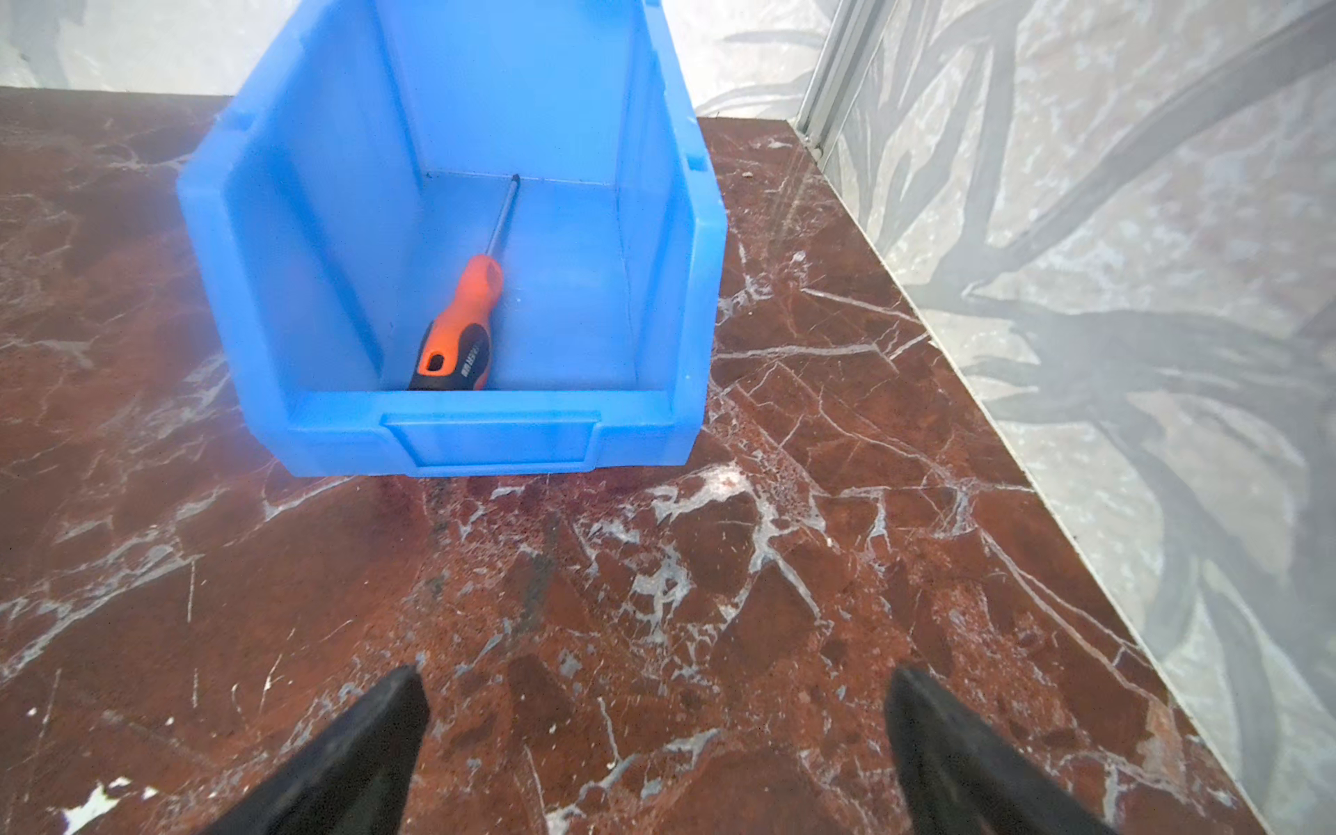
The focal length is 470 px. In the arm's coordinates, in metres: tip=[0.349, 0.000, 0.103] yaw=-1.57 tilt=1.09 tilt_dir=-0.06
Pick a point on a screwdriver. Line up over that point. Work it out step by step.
Screwdriver: pixel (463, 325)
Where the gripper would land: (614, 728)
Error right in the picture ≈ -0.077 m
Error up in the picture ≈ 0.142 m
Picture right, in the arm's axes = (cos(yaw), sin(yaw)) = (cos(-1.57), sin(-1.57)) = (0.001, -1.000)
Picture up, in the arm's axes = (-sin(yaw), cos(yaw)) = (1.000, 0.001)
Move = error right × picture right + error up × picture up = -0.077 × (0.001, -1.000) + 0.142 × (1.000, 0.001) = (0.142, 0.077) m
Target = tip + move = (0.349, 0.000) + (0.142, 0.077) = (0.491, 0.077) m
Distance to move = √(0.142² + 0.077²) = 0.162 m
Lined up to begin with (within 0.02 m)? 0.162 ≥ 0.02, so no
